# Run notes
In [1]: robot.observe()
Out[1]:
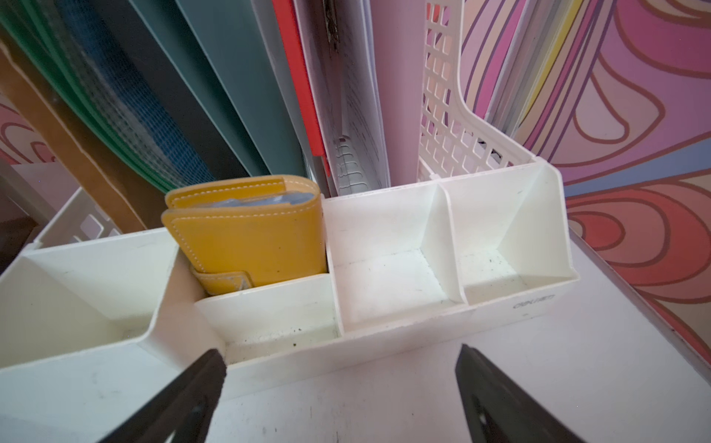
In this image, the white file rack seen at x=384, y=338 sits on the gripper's right.
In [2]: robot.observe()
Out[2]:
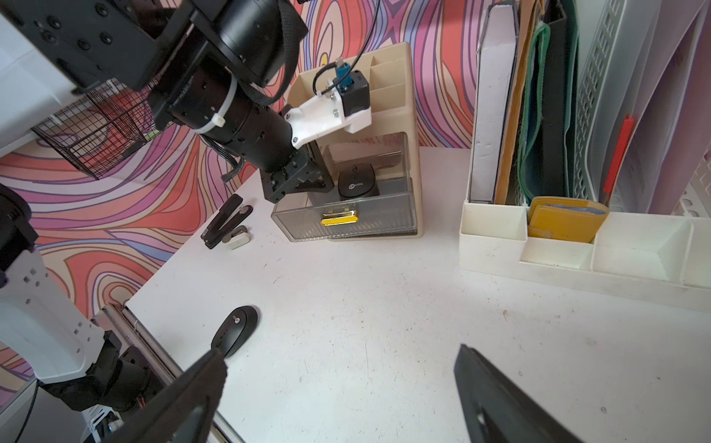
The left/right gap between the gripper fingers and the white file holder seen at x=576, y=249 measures 335 millimeters right.
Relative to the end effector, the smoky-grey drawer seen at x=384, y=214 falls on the right.
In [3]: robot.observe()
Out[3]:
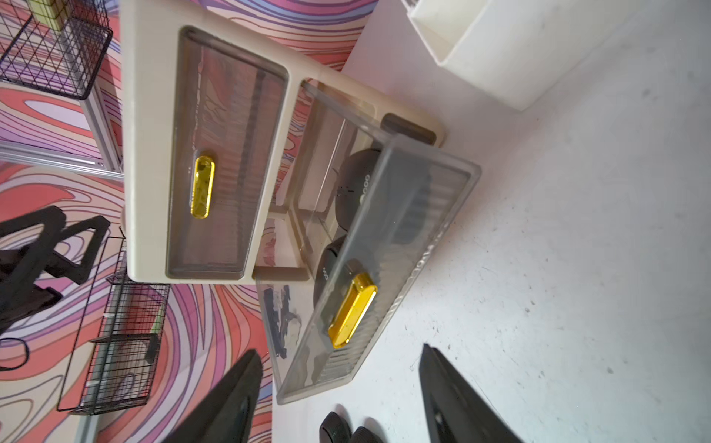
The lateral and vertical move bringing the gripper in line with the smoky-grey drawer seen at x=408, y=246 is 35 millimeters right and 13 millimeters up.
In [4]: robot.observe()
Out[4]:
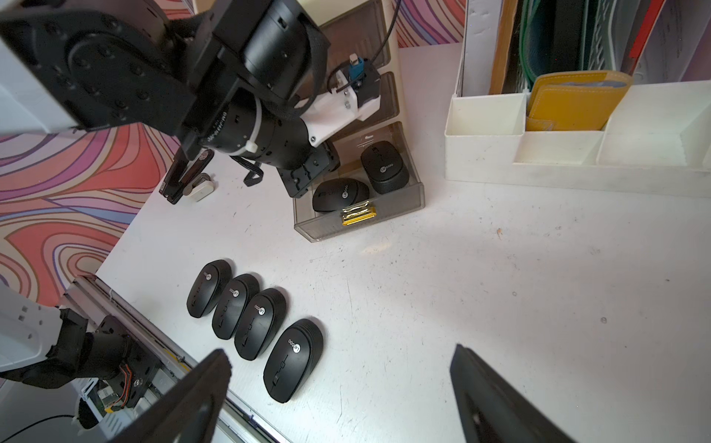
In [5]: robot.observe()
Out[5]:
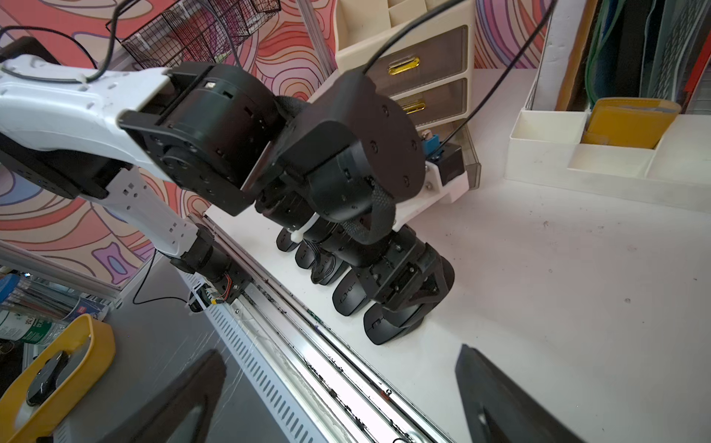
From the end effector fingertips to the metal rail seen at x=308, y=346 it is 376 millimeters.
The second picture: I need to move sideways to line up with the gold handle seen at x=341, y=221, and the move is 5 millimeters left.
